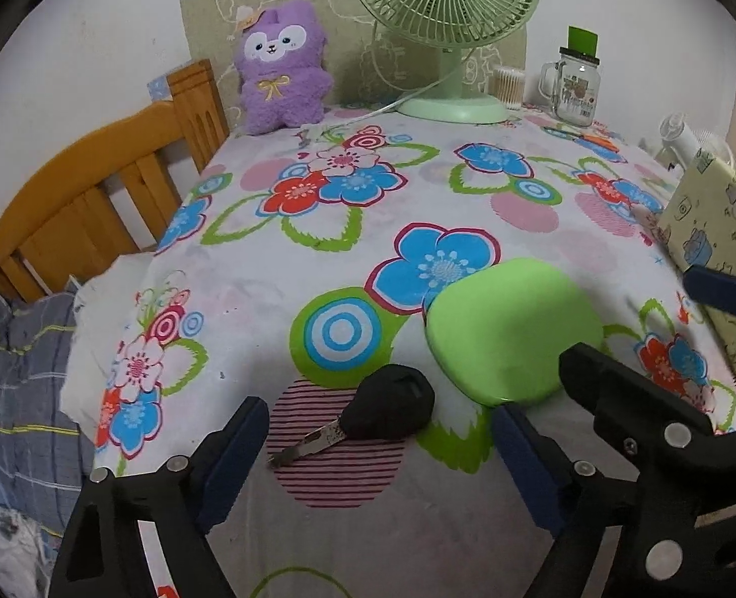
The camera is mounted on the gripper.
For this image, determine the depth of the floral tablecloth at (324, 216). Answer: 214 mm
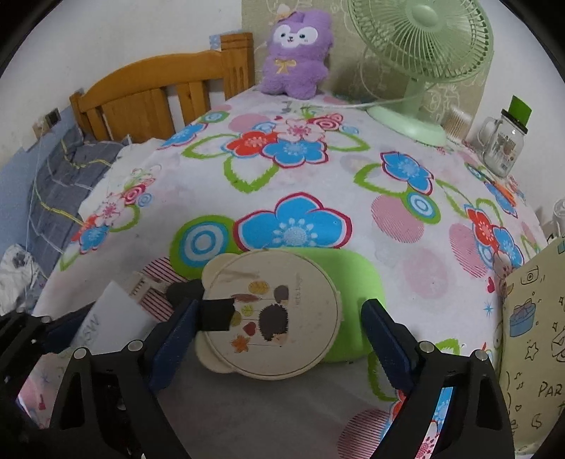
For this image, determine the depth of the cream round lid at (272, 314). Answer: 105 mm
